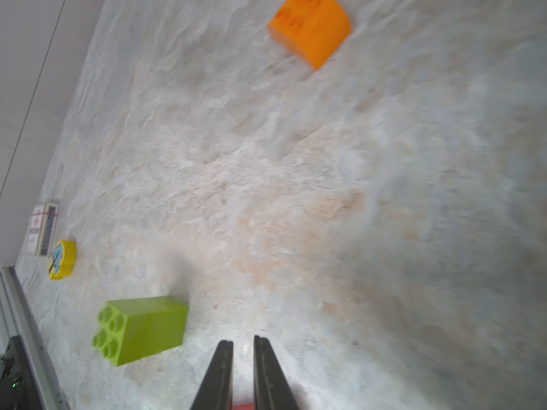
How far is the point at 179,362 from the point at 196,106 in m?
0.234

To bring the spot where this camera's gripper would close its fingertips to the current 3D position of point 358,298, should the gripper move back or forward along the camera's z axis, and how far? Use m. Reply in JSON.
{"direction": "forward", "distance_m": 0.047}

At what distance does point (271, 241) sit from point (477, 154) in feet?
0.391

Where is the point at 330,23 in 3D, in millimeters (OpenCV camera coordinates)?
(36, -114, 168)

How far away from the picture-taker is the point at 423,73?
151mm

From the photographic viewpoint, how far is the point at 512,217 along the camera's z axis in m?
0.121

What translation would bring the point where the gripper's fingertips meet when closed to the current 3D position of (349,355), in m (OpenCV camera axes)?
(0.055, 0.025, 0.043)

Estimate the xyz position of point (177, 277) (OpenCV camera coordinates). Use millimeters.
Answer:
(-92, 64, 205)

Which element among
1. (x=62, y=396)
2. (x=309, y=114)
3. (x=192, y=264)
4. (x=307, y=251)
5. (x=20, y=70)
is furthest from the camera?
(x=20, y=70)

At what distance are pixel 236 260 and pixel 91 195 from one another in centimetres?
28.6

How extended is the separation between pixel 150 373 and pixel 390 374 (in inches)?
7.98

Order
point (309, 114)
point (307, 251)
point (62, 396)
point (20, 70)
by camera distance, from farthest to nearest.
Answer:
point (20, 70) → point (62, 396) → point (309, 114) → point (307, 251)

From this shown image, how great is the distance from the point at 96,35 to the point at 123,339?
1.834 ft

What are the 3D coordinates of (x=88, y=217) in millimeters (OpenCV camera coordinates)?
(-276, 17, 307)

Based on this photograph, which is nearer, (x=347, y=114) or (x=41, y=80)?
(x=347, y=114)

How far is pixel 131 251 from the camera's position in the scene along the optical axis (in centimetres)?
24.5

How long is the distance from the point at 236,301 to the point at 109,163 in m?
0.279

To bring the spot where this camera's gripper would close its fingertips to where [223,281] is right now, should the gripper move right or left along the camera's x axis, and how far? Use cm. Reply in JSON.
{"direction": "left", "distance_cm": 2.9}

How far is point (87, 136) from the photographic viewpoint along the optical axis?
14.31 inches

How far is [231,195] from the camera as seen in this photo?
0.196 meters

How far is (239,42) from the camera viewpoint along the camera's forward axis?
0.753ft

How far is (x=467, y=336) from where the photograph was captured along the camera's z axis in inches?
4.61

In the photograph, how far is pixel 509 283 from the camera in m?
0.116

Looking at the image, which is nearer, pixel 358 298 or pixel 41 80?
pixel 358 298

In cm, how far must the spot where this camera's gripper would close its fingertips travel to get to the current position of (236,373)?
9.2

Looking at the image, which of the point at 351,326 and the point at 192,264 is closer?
the point at 351,326

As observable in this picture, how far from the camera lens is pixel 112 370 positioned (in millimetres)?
220
